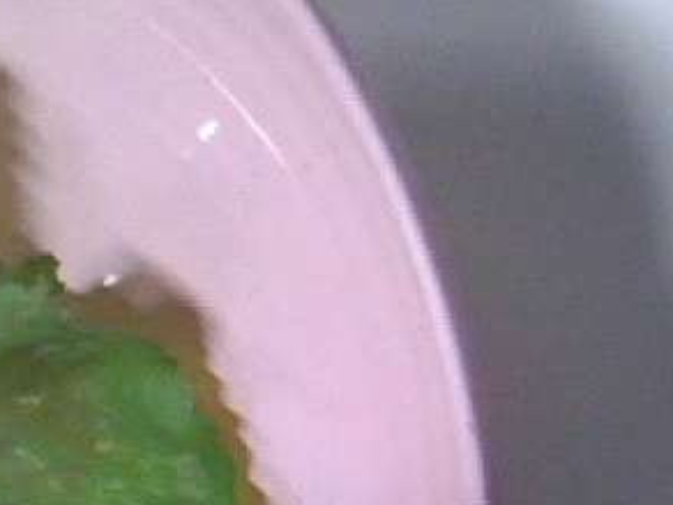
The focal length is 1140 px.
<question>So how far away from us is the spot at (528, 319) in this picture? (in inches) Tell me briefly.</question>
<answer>In camera coordinates, the spot at (528, 319) has a depth of 8.0 inches.</answer>
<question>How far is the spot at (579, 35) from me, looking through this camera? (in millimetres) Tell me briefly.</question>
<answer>From the lens, the spot at (579, 35) is about 205 millimetres away.</answer>
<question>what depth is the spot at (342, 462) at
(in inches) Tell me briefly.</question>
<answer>The z-distance from the camera to the spot at (342, 462) is 6.5 inches.</answer>
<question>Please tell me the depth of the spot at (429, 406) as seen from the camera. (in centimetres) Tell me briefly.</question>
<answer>Measured from the camera, the spot at (429, 406) is 13.7 centimetres away.</answer>
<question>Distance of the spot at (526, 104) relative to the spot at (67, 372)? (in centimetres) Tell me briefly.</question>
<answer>The estimated distance from the spot at (526, 104) to the spot at (67, 372) is 9.2 centimetres.</answer>
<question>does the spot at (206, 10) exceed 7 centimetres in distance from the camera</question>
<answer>Yes</answer>
